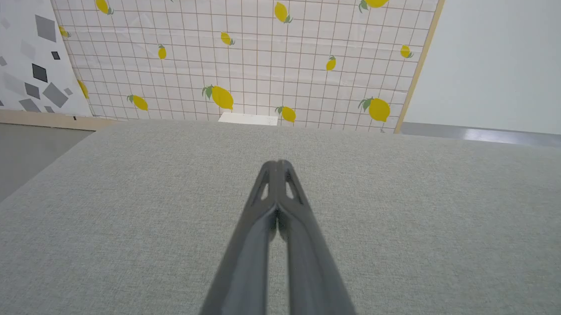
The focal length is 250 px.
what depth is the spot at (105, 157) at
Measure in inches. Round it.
14 inches
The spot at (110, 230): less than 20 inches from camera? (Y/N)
Y
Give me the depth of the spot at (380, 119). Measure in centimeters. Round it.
96 centimeters
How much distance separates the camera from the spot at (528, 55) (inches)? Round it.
38 inches
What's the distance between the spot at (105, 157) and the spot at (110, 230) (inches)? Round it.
6 inches
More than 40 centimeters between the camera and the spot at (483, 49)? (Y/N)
Y
